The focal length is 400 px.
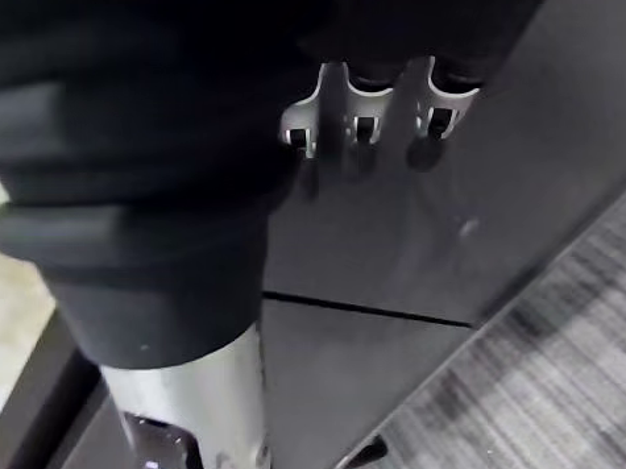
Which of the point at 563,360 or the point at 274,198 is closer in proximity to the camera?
the point at 274,198

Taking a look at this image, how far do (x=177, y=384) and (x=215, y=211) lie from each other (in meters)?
0.04

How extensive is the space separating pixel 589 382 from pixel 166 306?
673 mm

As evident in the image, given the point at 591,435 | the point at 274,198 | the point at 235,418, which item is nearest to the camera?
the point at 274,198

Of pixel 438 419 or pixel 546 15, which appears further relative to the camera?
pixel 438 419

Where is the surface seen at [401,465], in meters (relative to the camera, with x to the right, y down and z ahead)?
(0.161, 0.421, 0.710)

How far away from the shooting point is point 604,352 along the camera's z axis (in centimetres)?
55.5

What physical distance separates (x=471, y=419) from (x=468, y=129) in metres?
0.61

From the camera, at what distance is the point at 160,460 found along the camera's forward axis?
3.68 inches

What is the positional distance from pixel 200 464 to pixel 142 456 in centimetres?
1.4

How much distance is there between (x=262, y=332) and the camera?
215mm

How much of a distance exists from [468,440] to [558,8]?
2.162ft

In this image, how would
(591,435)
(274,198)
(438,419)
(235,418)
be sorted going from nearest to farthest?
(274,198) → (235,418) → (591,435) → (438,419)

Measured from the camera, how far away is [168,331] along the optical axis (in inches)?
2.63

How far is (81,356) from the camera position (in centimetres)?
16.0

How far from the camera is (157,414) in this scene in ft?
0.25

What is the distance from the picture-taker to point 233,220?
0.06 meters

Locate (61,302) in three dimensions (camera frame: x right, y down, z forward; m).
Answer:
(-0.040, 0.011, 0.062)

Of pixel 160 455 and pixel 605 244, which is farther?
pixel 605 244

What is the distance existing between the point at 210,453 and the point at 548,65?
22.3 centimetres

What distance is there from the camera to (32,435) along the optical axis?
177 millimetres

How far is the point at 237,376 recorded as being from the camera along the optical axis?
89 millimetres

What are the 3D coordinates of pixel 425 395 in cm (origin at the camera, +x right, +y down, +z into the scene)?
(20.4, 29.4, 71.5)
